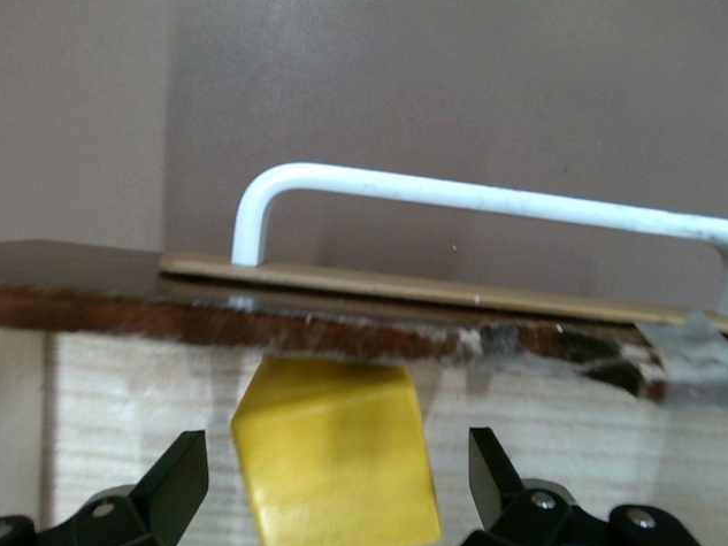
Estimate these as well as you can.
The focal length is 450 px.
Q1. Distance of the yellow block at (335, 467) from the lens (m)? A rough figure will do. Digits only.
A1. 0.11

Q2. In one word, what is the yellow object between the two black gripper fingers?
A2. Block

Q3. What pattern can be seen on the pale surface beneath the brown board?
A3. It has faint horizontal streaks, like wood grain.

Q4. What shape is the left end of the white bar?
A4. It curves down in a rounded bend.

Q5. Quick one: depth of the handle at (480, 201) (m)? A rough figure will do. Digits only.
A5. 0.13

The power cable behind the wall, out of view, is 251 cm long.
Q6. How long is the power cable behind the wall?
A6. 251 cm

